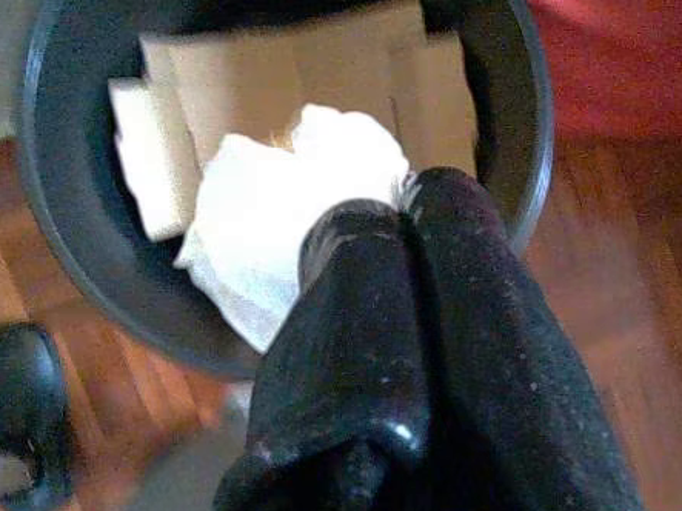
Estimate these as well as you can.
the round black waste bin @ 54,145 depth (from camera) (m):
0.381
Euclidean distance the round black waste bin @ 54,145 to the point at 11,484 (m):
0.347
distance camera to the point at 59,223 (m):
0.359
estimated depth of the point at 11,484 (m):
0.568
